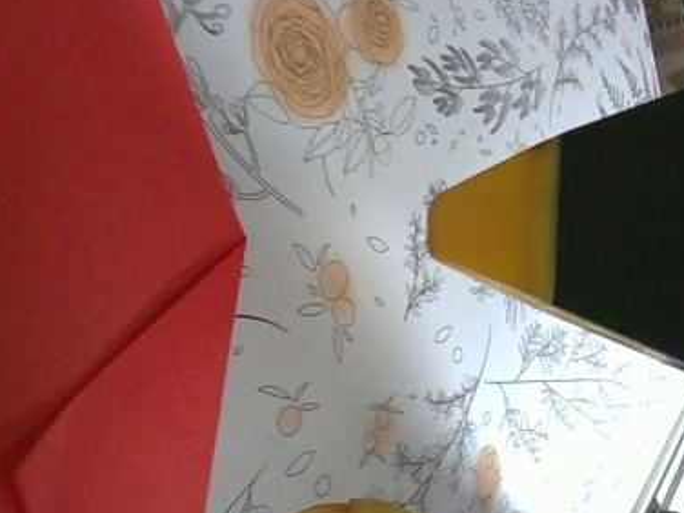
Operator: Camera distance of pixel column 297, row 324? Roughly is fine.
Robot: 0.19 meters
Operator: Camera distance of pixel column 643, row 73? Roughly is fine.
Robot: 0.45 meters
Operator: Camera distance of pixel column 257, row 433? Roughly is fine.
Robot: 0.18 meters
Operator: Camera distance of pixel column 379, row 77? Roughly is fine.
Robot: 0.23 meters
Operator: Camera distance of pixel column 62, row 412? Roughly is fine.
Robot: 0.13 meters
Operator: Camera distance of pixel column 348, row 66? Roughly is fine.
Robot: 0.22 meters
